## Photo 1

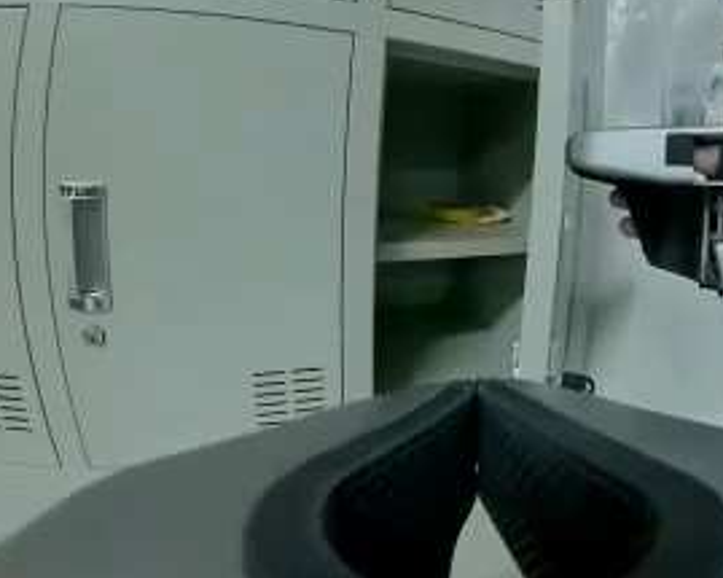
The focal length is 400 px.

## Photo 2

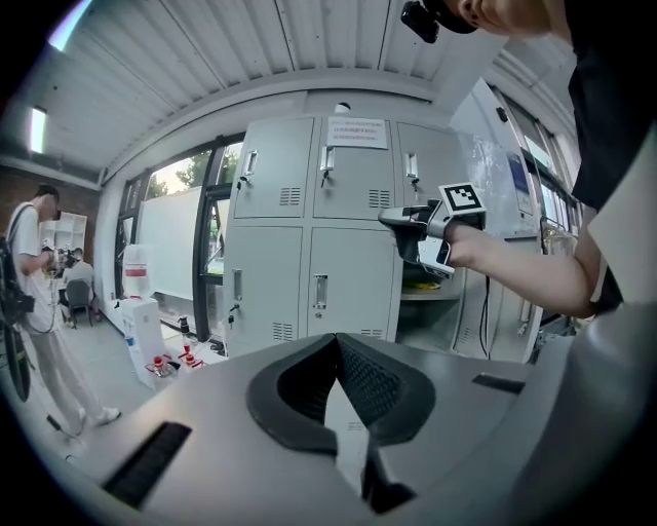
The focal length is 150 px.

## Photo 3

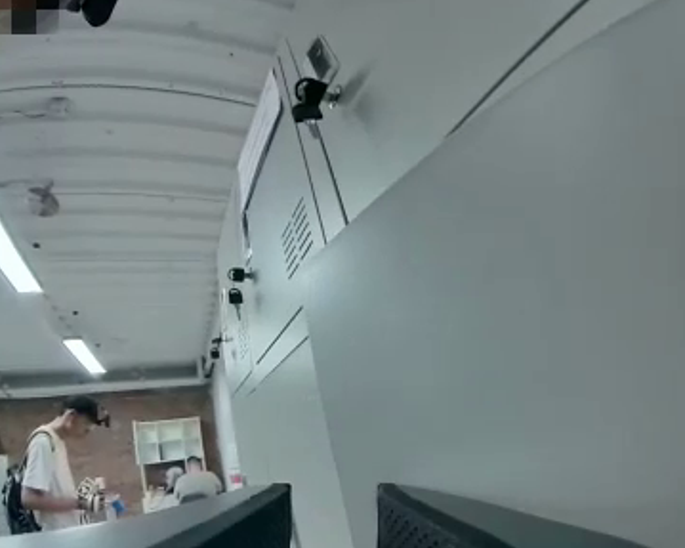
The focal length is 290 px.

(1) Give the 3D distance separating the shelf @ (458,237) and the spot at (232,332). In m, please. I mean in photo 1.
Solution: 0.290 m
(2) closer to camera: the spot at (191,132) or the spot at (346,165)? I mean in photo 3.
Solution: The spot at (346,165)
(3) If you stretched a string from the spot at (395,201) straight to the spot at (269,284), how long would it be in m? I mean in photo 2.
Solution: 0.492 m
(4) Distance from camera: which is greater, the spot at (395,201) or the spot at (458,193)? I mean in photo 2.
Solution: The spot at (395,201)
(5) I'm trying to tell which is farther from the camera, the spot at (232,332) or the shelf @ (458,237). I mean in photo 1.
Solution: The shelf @ (458,237)
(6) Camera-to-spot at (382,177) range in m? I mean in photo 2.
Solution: 0.469 m
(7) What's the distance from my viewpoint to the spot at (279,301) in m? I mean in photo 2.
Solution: 0.485 m
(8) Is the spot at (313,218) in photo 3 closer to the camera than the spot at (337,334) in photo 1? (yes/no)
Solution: Yes
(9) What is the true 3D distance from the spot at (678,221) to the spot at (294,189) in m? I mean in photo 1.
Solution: 0.309 m
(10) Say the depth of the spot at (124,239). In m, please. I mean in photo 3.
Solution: 1.954 m
